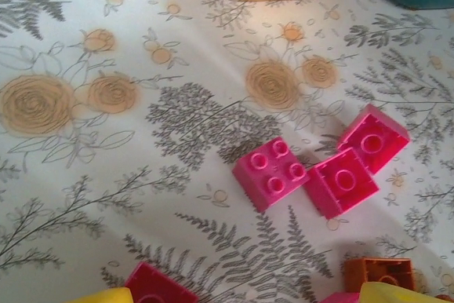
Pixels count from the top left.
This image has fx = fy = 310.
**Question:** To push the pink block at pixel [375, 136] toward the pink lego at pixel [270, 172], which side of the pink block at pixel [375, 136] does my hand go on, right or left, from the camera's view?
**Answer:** Right

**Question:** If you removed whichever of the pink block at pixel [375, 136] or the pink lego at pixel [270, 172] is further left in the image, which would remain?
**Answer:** The pink block

